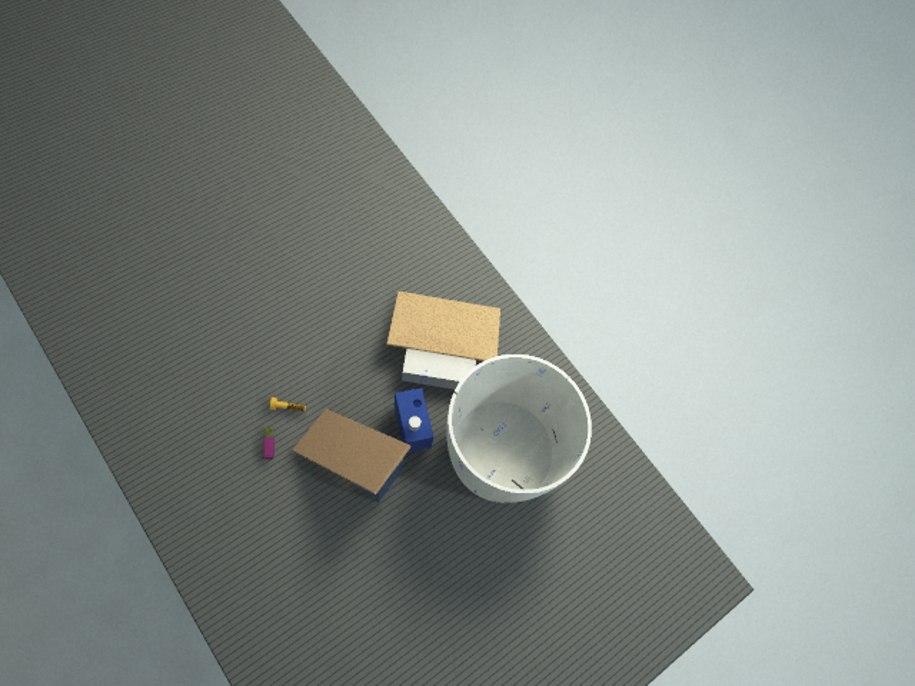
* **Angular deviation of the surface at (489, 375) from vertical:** 5 degrees
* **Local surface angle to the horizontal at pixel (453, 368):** 0 degrees
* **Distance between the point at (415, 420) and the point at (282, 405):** 211 millimeters
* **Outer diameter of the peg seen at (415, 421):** 17 millimeters
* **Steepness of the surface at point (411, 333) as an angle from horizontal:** 19 degrees
